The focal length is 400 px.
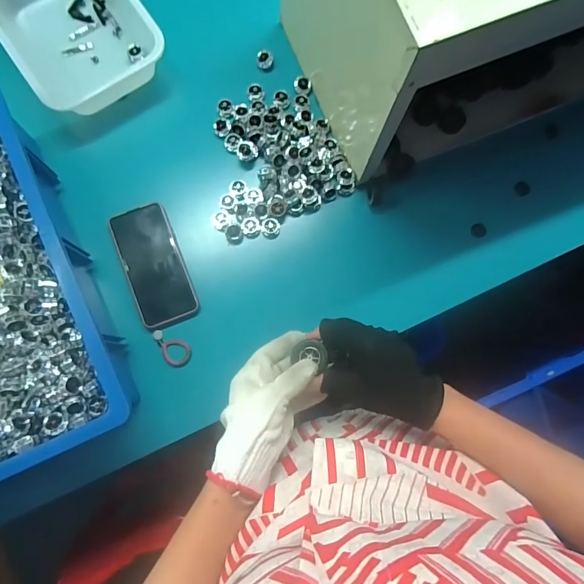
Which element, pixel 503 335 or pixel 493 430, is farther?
pixel 503 335

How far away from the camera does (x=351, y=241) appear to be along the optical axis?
0.61 meters

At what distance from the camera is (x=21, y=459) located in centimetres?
41.7

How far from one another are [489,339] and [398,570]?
100.5 centimetres

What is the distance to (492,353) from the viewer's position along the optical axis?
3.572ft

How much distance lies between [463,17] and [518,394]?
0.87 metres

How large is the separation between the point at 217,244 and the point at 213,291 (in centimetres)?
6.8

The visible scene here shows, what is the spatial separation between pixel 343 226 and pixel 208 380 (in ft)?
1.01

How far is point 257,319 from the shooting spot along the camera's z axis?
1.976 feet

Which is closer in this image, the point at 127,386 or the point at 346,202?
the point at 127,386

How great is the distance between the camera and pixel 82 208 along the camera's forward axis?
2.002 ft

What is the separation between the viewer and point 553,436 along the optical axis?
924 millimetres

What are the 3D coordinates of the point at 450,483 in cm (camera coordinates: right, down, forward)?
(13.9, 16.9, 34.3)

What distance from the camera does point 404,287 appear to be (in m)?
0.61

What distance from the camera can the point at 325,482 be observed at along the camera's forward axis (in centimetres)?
32.7

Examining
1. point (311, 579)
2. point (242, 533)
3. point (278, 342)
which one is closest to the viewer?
point (311, 579)

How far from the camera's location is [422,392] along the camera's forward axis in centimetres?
36.4

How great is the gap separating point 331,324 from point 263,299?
0.22 metres

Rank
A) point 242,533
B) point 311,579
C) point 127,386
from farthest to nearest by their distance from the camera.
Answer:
1. point 127,386
2. point 242,533
3. point 311,579

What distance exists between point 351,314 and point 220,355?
0.689 ft

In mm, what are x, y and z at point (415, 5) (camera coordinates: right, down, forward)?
(102, -235, 334)

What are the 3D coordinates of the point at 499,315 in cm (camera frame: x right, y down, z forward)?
(57.4, 6.7, 109.4)

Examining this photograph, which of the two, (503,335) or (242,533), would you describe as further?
(503,335)
